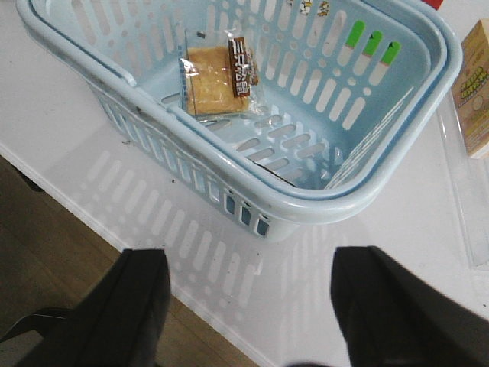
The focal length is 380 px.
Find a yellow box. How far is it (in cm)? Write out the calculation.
Position in the image: (471, 87)
Edges: (470, 30), (470, 156)
Span in the image = 156 - 30 = 126 px
Actual span ~ 16.2 cm
Distance from the camera = focal length * actual span / span in the image = 380 * 16.2 / 126 = 48.9 cm
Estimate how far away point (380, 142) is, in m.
0.25
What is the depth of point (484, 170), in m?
0.47
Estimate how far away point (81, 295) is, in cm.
109.5
